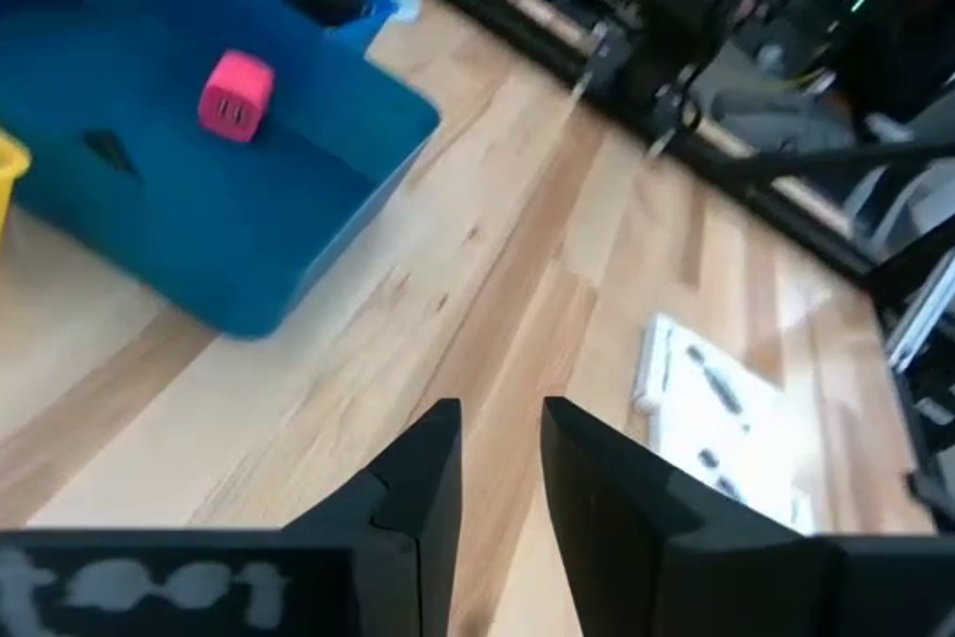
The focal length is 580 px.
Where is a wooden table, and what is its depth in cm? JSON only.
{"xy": [398, 337], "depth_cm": 32.1}
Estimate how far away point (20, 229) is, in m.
0.26
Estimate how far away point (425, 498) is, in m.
0.07
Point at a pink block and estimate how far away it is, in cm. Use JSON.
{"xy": [236, 94], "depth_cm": 32.8}
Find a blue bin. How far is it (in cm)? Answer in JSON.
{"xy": [239, 211], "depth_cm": 32.3}
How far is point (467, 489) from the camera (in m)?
0.28
